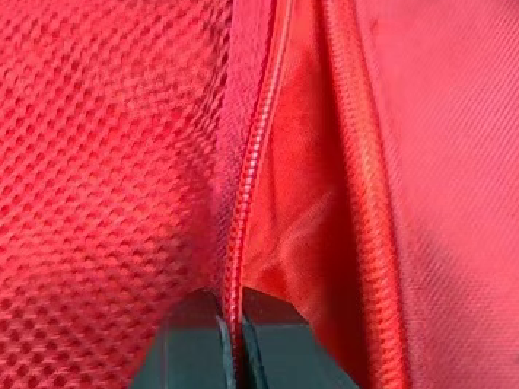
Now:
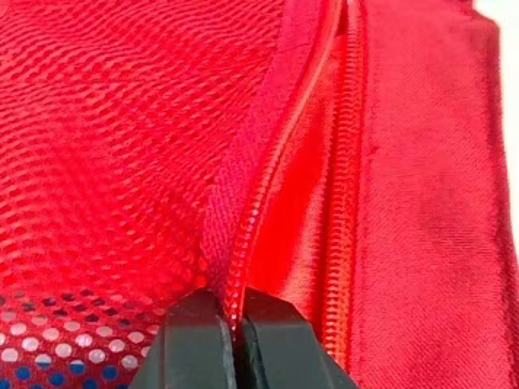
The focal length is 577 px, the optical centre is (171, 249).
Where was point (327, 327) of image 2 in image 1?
[334, 22]
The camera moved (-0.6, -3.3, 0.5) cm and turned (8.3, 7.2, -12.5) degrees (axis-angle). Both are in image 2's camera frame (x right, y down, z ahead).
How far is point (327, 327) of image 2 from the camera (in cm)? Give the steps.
Same point in image 1: (334, 22)
Lens distortion: small
Without the rotation = (334, 22) rotated by (-8.3, -7.2, 12.5) degrees = (287, 148)
Disparity in y = 148 − 327 = -179 px
Pixels from centre = 148 − 249 = -101 px
Depth = (focal length × move down − pixels from centre × move ahead) / disparity = (577 × (-3.3) − (-101) × 0.5) / (-179) = (-1904.1 − (-50.5)) / (-179) = -1853.6 / (-179) = 10.4 cm
